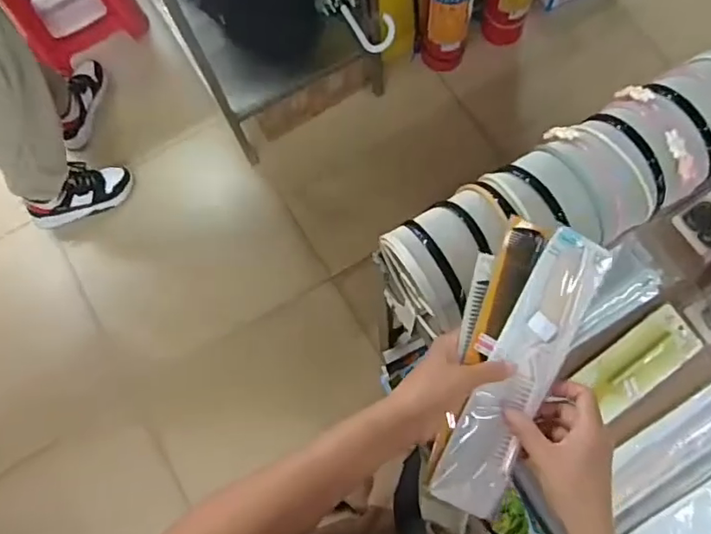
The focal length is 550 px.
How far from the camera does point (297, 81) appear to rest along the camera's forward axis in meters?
1.58

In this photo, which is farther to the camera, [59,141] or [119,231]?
[119,231]

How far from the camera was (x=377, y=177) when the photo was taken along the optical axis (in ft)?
4.65

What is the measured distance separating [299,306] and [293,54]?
2.256 feet

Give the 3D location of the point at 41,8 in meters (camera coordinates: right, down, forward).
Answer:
(-0.991, -0.817, 1.855)

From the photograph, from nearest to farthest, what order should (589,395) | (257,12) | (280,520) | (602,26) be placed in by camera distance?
(280,520) → (589,395) → (257,12) → (602,26)

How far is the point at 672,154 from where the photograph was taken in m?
0.59

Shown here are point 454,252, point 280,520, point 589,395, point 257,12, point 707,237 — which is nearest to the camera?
point 280,520

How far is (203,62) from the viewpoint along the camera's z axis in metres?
1.23

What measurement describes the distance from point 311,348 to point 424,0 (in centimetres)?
95.6

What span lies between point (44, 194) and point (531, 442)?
138.8cm

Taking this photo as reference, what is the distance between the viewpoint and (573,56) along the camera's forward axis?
1849mm

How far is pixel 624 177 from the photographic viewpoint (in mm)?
578

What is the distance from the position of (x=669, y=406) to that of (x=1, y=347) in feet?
5.17

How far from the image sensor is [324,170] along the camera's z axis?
149.0 centimetres

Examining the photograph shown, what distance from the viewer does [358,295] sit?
4.621 ft

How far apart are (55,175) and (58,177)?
11mm

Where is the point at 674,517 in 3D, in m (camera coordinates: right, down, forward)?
(0.373, 0.291, 0.600)

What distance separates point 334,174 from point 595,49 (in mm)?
1035

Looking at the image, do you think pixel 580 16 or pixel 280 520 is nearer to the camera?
pixel 280 520

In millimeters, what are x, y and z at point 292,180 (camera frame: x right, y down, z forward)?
(-164, -232, 1518)

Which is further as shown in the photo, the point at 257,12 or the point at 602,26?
the point at 602,26

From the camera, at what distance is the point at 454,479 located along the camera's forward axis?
0.46 m
